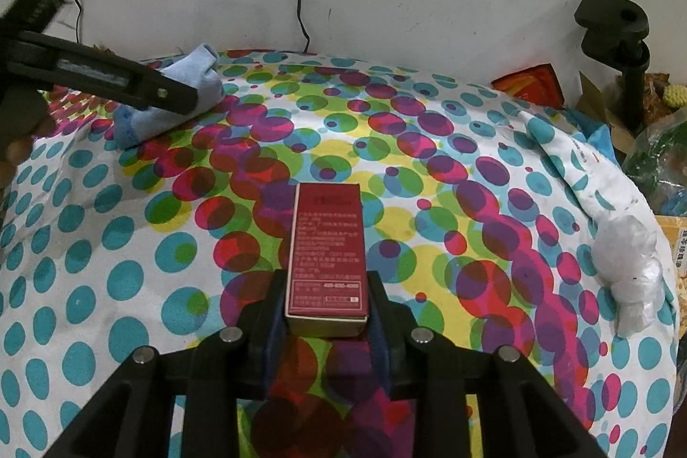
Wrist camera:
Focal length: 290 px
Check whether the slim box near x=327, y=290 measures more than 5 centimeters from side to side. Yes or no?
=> No
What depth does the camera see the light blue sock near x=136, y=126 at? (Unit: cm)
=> 18.2 centimeters
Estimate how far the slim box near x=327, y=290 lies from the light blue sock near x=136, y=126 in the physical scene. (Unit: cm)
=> 18.5 centimeters
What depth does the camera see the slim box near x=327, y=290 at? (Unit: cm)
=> 9.9 centimeters
